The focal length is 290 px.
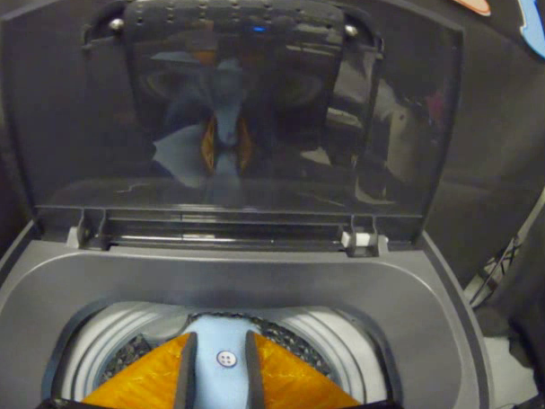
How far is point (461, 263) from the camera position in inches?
24.13

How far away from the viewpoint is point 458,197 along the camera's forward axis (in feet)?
1.618

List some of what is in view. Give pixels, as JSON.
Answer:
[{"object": "washing machine", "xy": [229, 283]}, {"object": "drum", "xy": [344, 341]}]

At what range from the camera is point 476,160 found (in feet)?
1.493

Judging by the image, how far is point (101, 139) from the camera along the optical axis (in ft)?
0.695

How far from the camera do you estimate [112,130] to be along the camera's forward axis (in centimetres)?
21.0

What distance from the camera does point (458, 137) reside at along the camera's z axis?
1.383 ft

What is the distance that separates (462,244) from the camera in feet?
1.885
